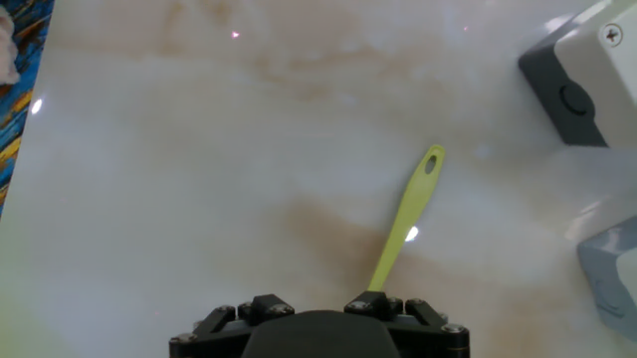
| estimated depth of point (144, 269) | 300 millimeters |
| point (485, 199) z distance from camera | 317 millimeters |
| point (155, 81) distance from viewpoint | 290 millimeters |
